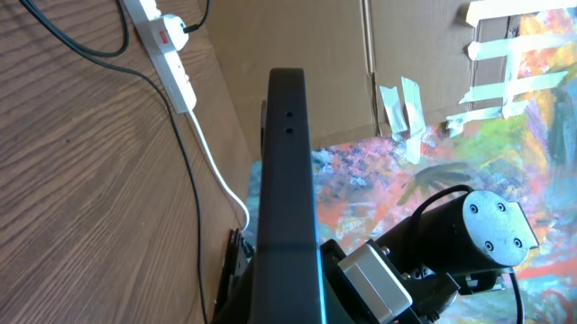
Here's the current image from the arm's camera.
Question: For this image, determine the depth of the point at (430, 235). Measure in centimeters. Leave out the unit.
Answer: 23.3

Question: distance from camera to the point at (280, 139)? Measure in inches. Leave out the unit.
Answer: 3.7

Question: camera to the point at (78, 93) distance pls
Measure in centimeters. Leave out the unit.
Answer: 29.7

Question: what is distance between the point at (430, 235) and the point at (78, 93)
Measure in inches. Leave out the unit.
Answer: 14.1

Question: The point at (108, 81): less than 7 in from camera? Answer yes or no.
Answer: no

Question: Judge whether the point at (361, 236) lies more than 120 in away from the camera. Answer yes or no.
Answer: no

